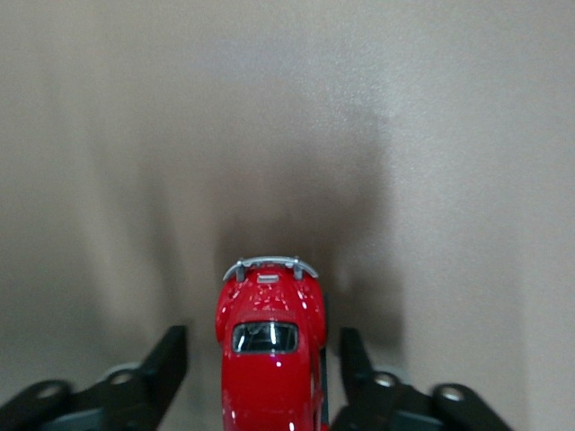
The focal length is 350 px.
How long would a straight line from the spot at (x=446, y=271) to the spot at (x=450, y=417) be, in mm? 69
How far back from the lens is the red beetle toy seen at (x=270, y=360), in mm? 118
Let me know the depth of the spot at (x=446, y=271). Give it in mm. 150
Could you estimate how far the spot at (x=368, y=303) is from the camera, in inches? 6.1
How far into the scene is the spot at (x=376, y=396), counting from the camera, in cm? 10.3
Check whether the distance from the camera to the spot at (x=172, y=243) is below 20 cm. yes
